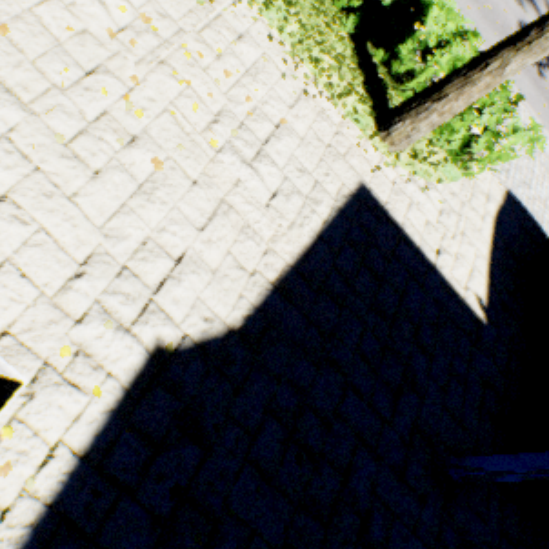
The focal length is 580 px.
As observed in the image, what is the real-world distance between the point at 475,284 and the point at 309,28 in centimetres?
466

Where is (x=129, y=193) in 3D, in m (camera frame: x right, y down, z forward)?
(-1.37, -0.79, 5.43)

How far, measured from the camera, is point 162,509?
491 cm

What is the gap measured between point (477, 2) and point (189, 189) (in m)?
11.0

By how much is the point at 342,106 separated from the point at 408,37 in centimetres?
172

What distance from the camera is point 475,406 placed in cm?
823

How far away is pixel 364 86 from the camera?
28.6 feet

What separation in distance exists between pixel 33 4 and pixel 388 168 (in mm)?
5304

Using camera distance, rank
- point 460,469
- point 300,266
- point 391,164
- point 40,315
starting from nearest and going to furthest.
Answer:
1. point 40,315
2. point 300,266
3. point 460,469
4. point 391,164

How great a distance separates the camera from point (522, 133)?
9.21m

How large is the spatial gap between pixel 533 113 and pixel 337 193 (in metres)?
8.24

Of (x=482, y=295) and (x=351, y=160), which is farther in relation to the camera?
(x=482, y=295)

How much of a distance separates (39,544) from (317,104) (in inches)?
233

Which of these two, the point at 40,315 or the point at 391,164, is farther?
the point at 391,164

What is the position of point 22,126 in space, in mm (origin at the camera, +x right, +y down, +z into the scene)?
(-2193, -1307, 4863)

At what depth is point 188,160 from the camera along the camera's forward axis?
19.7 ft

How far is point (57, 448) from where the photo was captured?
447cm

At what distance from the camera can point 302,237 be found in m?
6.87

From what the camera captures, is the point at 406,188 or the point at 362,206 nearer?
the point at 362,206

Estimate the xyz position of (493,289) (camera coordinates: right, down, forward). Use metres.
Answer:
(3.49, 0.17, 9.54)

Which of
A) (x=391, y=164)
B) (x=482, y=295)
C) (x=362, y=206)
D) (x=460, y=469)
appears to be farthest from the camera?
(x=482, y=295)

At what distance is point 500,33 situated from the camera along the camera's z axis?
13.7m

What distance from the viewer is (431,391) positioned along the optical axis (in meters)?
7.69
